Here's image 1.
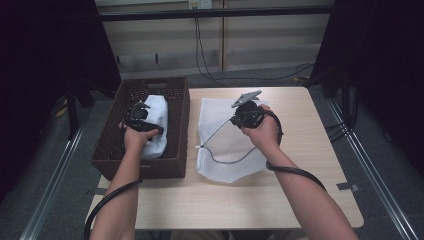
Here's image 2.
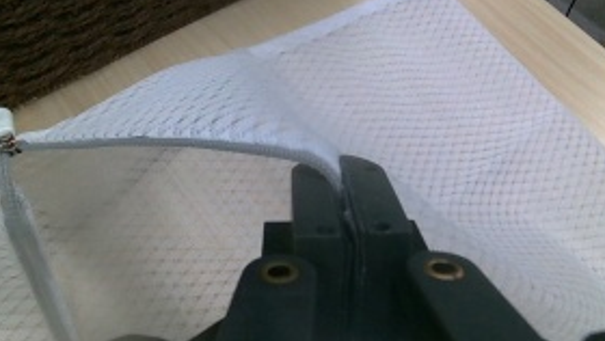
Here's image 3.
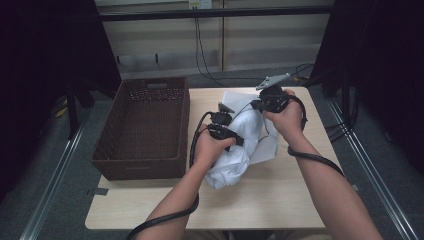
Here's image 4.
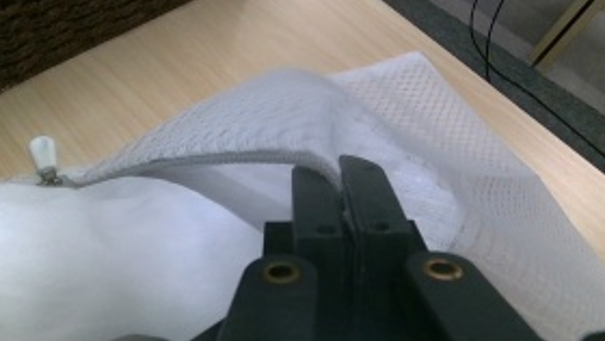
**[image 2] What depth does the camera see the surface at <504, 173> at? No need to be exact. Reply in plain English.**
Looking through the camera, the surface at <504, 173> is about 28 cm away.

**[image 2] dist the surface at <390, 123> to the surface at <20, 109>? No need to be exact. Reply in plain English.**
As the crow flies, the surface at <390, 123> to the surface at <20, 109> is 20 cm.

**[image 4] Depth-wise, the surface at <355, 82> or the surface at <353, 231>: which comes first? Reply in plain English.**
Of the two, the surface at <355, 82> and the surface at <353, 231>, the one nearest the camera is the surface at <353, 231>.

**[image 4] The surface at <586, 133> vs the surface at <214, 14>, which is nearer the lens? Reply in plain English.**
Comparing the surface at <586, 133> with the surface at <214, 14>, the nearer to the camera is the surface at <214, 14>.

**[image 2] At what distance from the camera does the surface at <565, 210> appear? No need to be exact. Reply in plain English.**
From the lens, the surface at <565, 210> is about 27 cm away.

